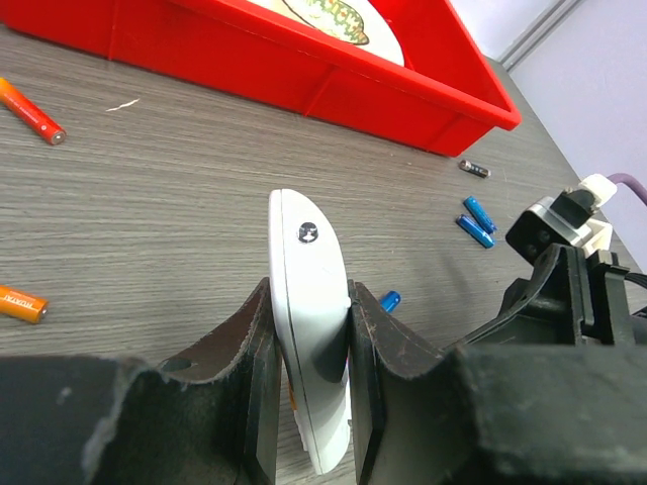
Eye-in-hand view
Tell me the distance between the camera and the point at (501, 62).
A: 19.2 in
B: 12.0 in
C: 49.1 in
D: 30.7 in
D
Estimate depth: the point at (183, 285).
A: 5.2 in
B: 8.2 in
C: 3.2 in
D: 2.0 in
B
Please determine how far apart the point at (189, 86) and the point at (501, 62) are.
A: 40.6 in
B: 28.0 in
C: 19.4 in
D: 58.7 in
B
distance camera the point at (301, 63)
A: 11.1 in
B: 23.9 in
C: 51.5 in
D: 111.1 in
A
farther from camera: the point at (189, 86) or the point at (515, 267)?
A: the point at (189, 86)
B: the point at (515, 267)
B
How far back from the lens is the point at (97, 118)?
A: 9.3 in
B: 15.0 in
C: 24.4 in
A
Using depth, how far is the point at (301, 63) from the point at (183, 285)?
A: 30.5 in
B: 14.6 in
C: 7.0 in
C
